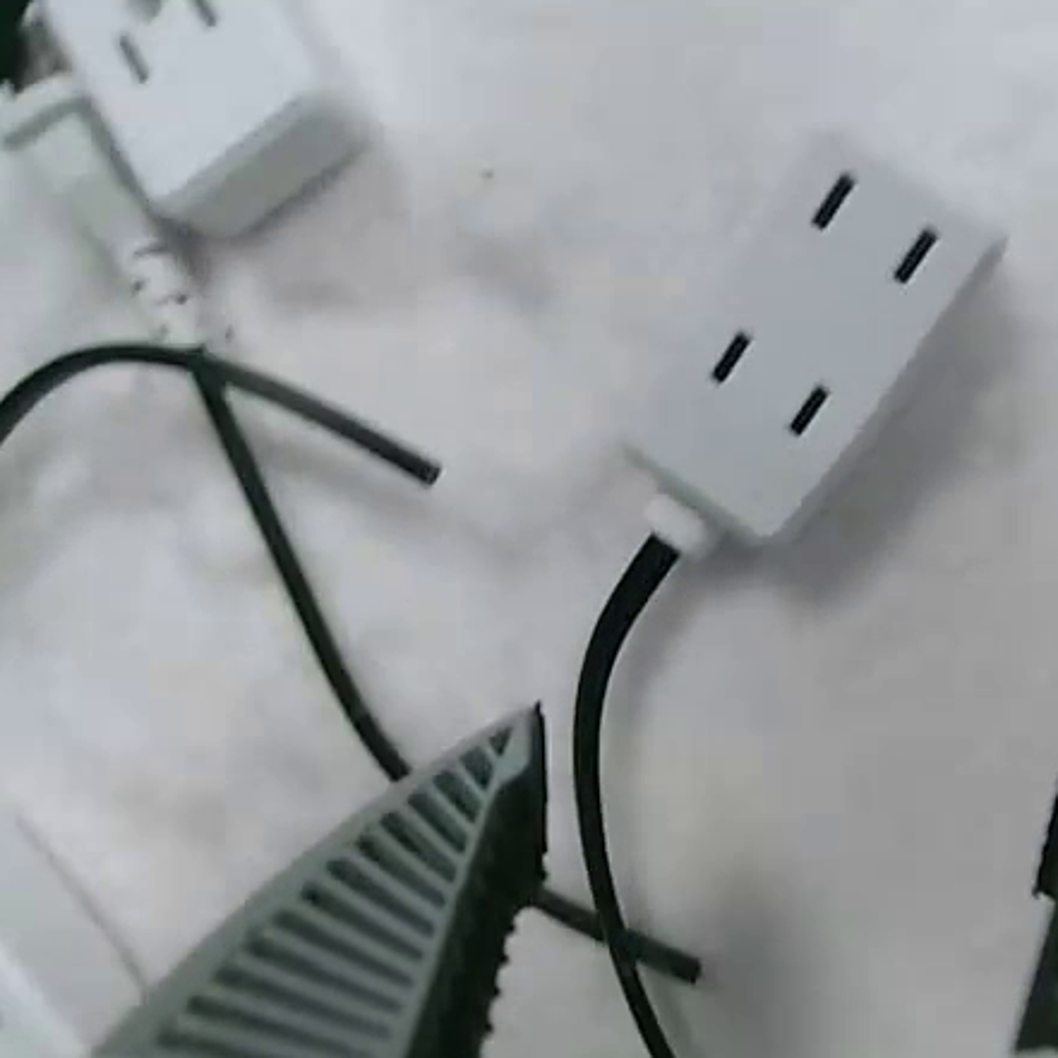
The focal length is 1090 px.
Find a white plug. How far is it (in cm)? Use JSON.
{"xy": [202, 65], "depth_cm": 13.5}
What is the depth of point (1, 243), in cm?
15.7
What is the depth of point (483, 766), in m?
0.120
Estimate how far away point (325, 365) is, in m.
0.154
